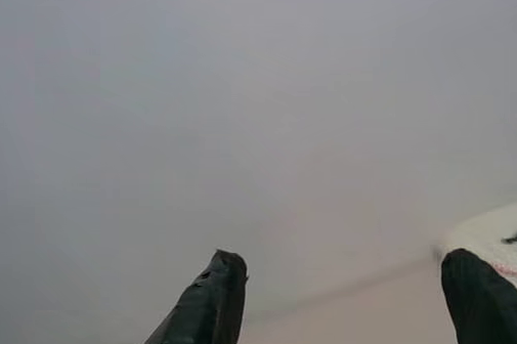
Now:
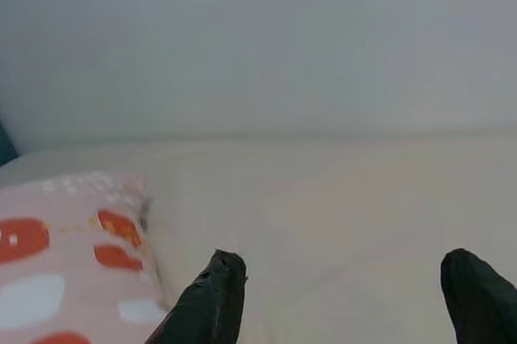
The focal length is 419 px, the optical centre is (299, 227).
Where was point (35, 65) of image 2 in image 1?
[0, 322]
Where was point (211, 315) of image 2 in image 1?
on the gripper
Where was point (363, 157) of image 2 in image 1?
[284, 330]
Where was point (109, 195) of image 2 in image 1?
out of view
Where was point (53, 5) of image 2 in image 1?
[12, 274]
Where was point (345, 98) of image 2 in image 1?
[260, 284]
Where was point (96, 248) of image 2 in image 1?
out of view
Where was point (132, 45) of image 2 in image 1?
[81, 287]
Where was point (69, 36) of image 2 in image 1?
[27, 293]
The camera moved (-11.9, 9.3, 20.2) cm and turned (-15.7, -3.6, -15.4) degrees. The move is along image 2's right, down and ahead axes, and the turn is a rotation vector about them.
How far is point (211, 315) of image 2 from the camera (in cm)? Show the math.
Match in image 1: it moves with the camera, so can't triangulate
Depth: about 7.7 cm
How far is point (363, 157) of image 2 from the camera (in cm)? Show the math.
Match in image 1: (284, 330)
Lens distortion: small
Without the rotation = (284, 330) rotated by (15.7, 3.6, 15.4) degrees = (299, 210)
Shift in x = 299 - 363 = -64 px
Pixels from centre = 299 - 299 = 0 px
Depth = (focal length * move right - pixels from centre * move ahead) / shift = (419 * (-11.9) - 0 * 20.2) / (-64) = (-4986.1 - 0) / (-64) = -4986.1 / (-64) = 77.9 cm
